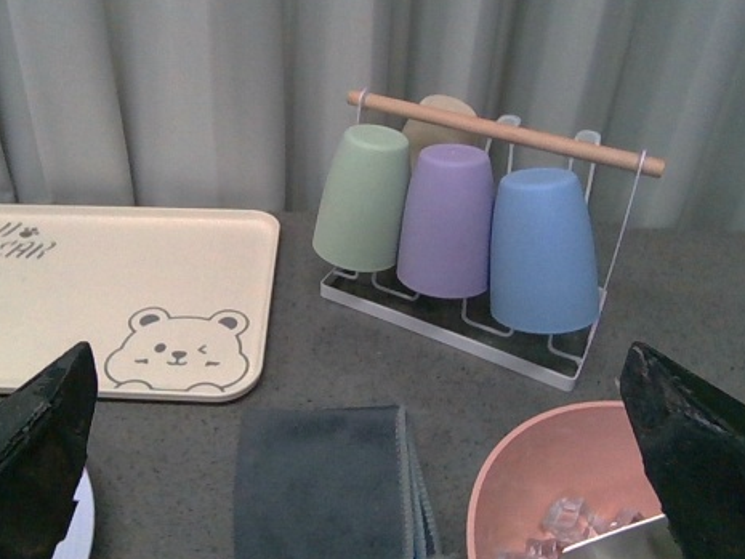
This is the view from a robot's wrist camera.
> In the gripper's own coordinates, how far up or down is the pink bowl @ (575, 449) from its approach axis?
down by 22.9 centimeters
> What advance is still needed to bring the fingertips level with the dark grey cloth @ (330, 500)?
18.4 centimeters
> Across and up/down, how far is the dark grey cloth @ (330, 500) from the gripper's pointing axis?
right by 1.4 centimeters; down by 29.0 centimeters
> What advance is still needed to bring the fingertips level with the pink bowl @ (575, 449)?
17.3 centimeters
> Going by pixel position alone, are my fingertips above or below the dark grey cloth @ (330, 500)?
above
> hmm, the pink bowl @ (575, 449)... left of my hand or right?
right
